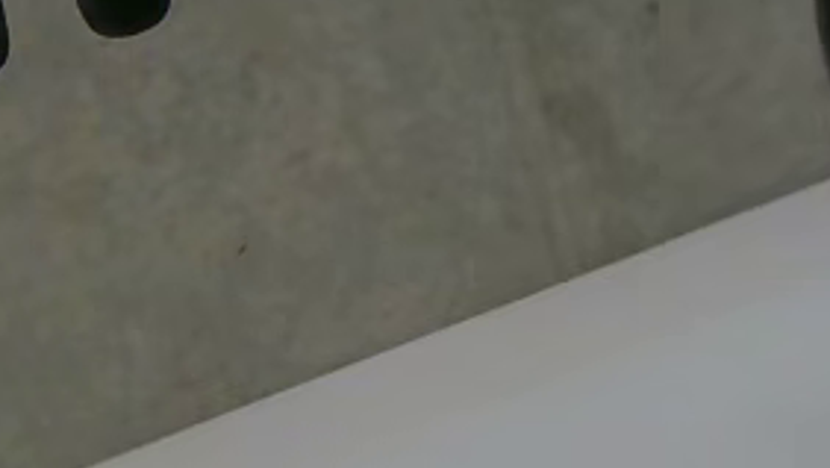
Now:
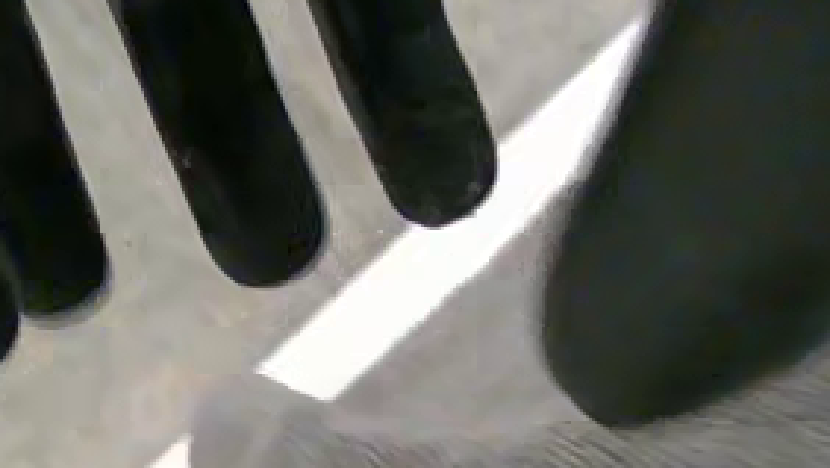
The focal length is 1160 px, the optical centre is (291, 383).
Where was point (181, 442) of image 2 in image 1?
[398, 347]
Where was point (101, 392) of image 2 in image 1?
[358, 288]
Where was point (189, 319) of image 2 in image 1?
[446, 259]
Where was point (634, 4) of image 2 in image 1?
out of view
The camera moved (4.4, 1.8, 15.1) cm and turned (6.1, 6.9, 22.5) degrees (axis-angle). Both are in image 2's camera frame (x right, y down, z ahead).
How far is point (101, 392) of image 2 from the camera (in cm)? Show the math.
Match in image 1: (358, 288)
Lens distortion: small
Without the rotation = (358, 288) rotated by (-6.1, -6.9, -22.5) degrees = (204, 417)
Shift in x = 204 - 101 = 103 px
Pixels from centre = 204 - 291 = -87 px
Depth = (focal length * move right - pixels from centre * move ahead) / shift = (1160 * 4.4 - (-87) * 15.1) / 103 = (5104 - (-1313.7)) / 103 = 6417.7 / 103 = 62.3 cm
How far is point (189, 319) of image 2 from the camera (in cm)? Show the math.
Match in image 1: (446, 259)
Lens distortion: small
Without the rotation = (446, 259) rotated by (-6.1, -6.9, -22.5) degrees = (274, 358)
Shift in x = 274 - 189 = 85 px
Pixels from centre = 274 - 291 = -17 px
Depth = (focal length * move right - pixels from centre * move ahead) / shift = (1160 * 4.4 - (-17) * 15.1) / 85 = (5104 - (-256.7)) / 85 = 5360.7 / 85 = 63.1 cm
